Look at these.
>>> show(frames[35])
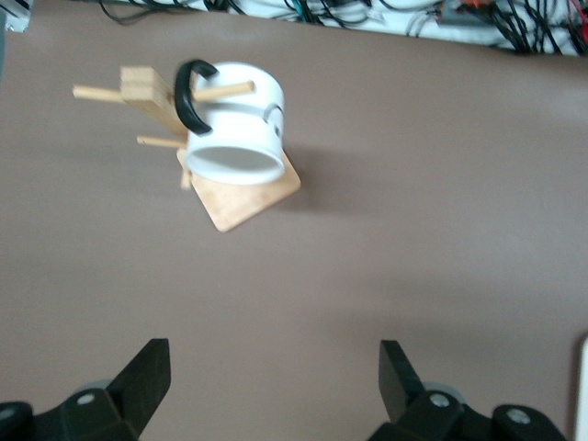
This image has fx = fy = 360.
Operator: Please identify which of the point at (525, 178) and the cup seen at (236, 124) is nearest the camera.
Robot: cup seen at (236, 124)
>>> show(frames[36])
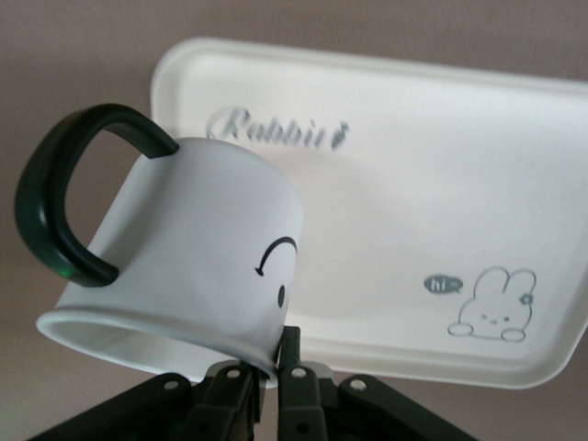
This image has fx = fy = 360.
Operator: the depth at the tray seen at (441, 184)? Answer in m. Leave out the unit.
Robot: 0.224
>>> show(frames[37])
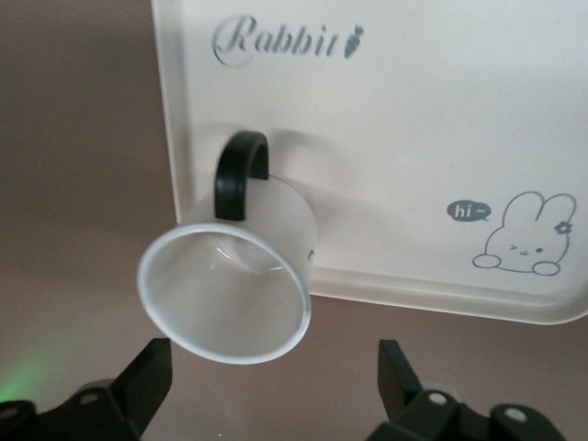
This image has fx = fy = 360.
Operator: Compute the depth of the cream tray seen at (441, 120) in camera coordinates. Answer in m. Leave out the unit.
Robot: 0.210
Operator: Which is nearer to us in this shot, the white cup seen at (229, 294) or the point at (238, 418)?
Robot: white cup seen at (229, 294)
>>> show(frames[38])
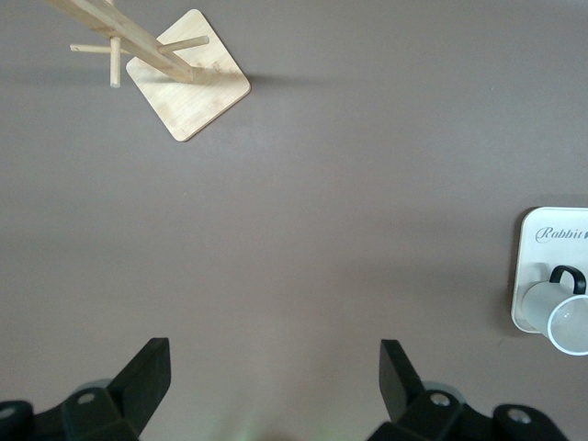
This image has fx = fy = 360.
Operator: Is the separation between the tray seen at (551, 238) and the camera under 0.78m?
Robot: yes
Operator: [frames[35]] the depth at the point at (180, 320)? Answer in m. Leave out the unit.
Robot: 0.600
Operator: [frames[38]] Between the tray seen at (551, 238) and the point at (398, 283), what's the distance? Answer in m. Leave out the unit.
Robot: 0.265
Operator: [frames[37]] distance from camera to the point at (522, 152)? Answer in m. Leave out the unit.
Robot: 0.212
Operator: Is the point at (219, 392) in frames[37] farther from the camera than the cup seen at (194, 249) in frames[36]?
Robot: yes
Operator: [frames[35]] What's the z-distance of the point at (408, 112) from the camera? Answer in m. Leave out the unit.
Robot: 0.585
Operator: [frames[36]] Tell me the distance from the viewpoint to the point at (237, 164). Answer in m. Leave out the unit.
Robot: 0.146
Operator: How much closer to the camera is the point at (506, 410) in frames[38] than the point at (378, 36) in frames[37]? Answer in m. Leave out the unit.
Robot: 0.095
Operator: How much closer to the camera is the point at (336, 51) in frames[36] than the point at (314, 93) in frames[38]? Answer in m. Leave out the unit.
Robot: 0.391
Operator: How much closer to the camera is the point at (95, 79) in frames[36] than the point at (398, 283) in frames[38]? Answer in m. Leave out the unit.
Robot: 0.417
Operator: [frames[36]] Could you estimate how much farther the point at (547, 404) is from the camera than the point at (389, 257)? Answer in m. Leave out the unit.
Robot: 0.046
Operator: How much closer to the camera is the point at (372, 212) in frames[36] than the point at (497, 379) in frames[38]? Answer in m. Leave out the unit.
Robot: 0.408
